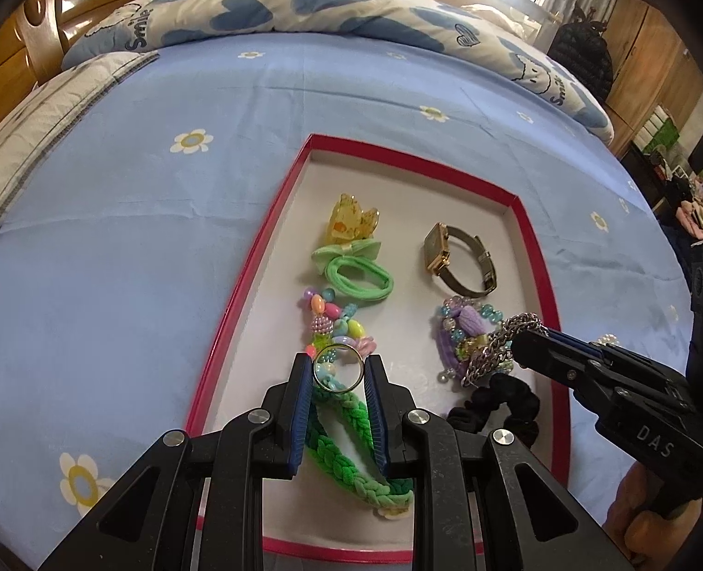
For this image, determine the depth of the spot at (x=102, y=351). 120 millimetres
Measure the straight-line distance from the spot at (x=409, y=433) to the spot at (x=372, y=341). 85 millimetres
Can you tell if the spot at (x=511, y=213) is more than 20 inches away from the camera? no
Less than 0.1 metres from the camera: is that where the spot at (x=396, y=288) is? no
